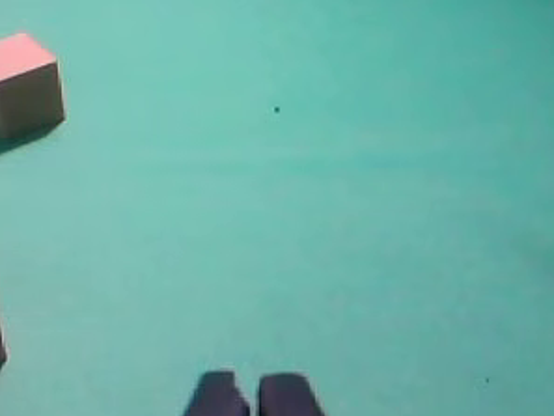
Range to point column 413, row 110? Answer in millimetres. roughly 404 mm
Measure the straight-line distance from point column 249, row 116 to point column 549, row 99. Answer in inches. roughly 5.3 in
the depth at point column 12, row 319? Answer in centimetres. roughly 31.0 cm
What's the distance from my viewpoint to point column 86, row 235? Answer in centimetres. roughly 34.2 cm
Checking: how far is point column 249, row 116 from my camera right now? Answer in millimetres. roughly 401 mm
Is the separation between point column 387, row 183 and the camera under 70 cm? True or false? true
